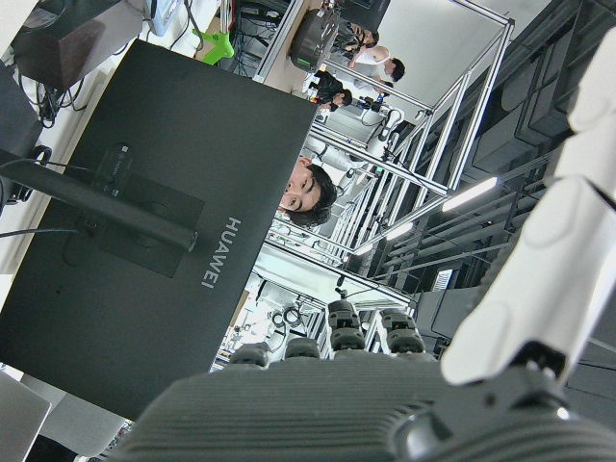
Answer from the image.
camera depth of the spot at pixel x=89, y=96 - 32.9 in
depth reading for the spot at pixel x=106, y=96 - 26.9 in
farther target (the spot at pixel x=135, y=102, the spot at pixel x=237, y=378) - the spot at pixel x=135, y=102
